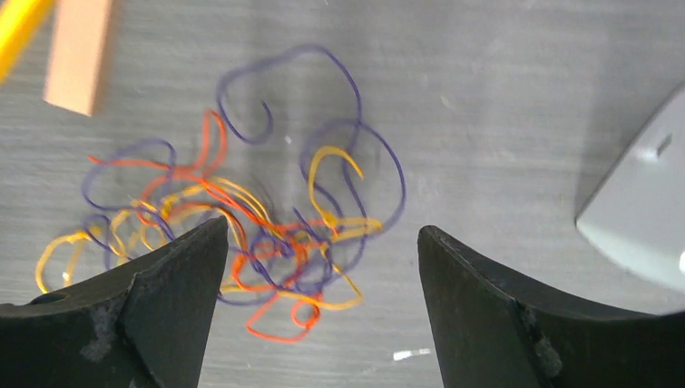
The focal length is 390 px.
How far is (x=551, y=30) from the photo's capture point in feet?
0.728

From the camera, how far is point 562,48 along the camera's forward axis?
224 millimetres

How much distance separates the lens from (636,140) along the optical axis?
23.5 centimetres

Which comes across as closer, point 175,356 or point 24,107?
point 175,356

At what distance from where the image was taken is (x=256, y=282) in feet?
0.833

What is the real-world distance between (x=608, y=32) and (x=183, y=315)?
258mm

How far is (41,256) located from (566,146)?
1.107 ft

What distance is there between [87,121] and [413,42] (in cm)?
19.8

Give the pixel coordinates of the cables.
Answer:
(250, 232)

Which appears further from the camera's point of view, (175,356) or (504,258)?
(504,258)

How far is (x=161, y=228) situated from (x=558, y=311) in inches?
9.12

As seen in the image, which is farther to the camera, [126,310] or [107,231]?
[107,231]

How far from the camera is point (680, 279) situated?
20.5 cm

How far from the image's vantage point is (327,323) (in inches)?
10.32

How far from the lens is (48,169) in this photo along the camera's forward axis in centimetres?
23.4

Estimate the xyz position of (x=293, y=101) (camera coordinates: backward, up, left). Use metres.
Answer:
(-0.228, 0.054, 0.029)

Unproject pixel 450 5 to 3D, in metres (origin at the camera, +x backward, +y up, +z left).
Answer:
(-0.217, 0.104, -0.060)

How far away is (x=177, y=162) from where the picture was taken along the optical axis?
0.234m
